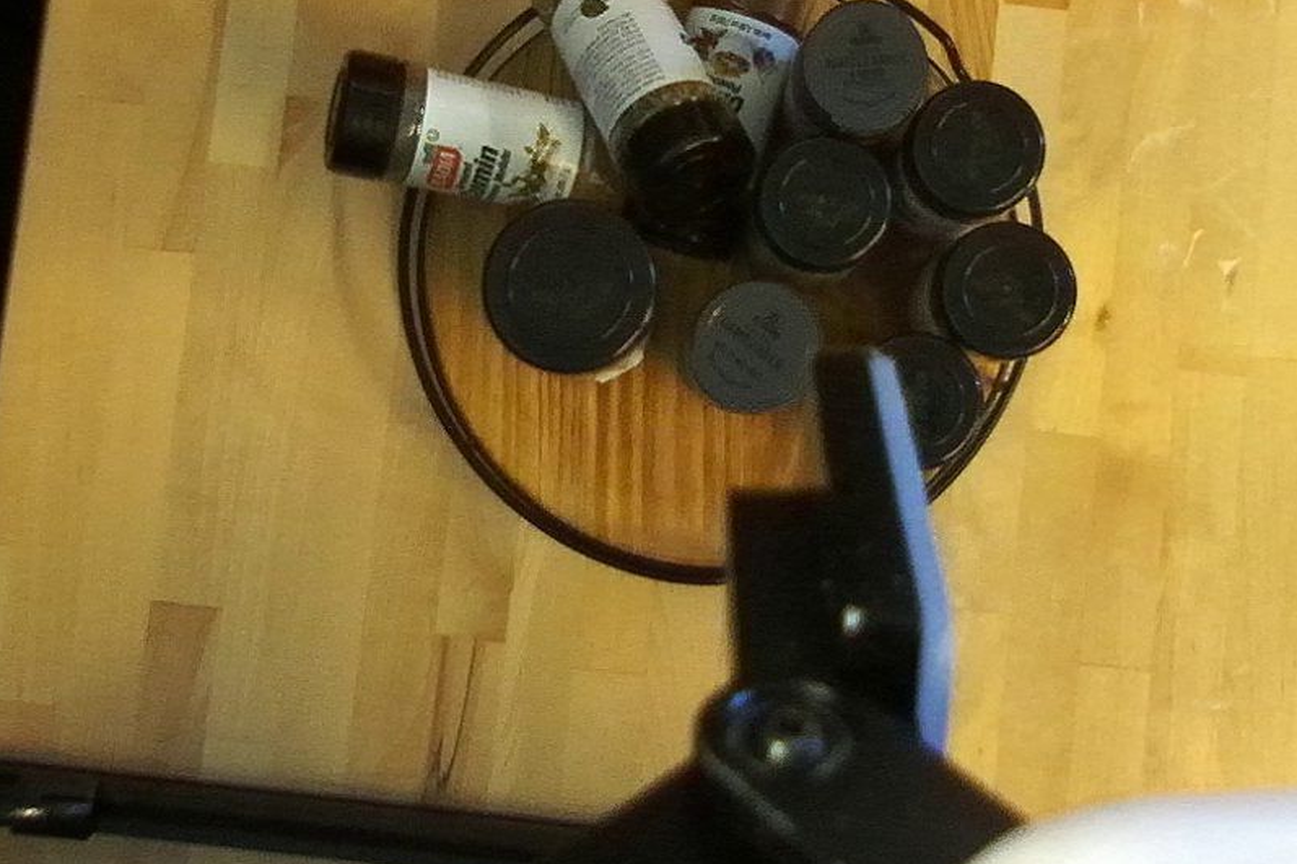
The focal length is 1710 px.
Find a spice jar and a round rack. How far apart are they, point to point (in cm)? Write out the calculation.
Spice jar: at (658, 106), depth ≈ 57.1 cm
Round rack: at (614, 454), depth ≈ 66.3 cm
Difference in the image plane ≈ 12.7 cm
Depth difference = 66.3 − 57.1 = 9.2 cm
Total distance = √(difference in the image plane² + depth difference²) = √(12.7² + 9.2²) = 15.7 cm
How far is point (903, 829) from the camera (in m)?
0.10
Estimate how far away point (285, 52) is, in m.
0.69
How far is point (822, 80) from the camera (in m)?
0.55
